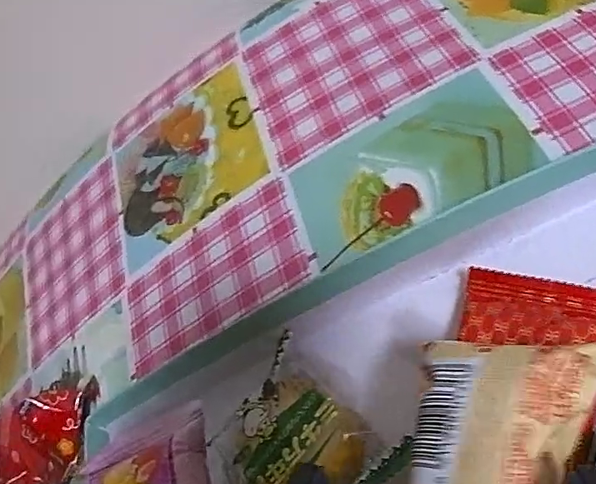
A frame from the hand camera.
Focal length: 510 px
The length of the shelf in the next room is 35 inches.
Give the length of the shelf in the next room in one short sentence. The shelf in the next room is 35 inches long.
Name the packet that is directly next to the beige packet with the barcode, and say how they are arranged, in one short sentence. A shiny red packet is partly behind the beige packet with the barcode.
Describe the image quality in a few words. Soft, slightly blurry and grainy
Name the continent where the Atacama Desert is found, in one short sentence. The Atacama Desert is in South America.
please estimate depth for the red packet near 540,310 ~16.4cm
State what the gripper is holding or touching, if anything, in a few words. Nothing that can be clearly seen
